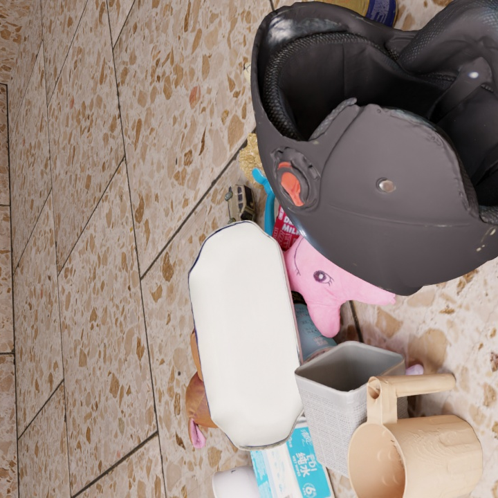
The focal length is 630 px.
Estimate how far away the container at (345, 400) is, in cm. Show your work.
Endpoints: (389, 350), (324, 466)
Physical size ≈ 14.0 cm
Size in the image = √((389 - 324)² + (466 - 350)²) = 133 px
Depth = focal length × physical size / size in the image = 630 × 14.0 / 133 = 66.3 cm
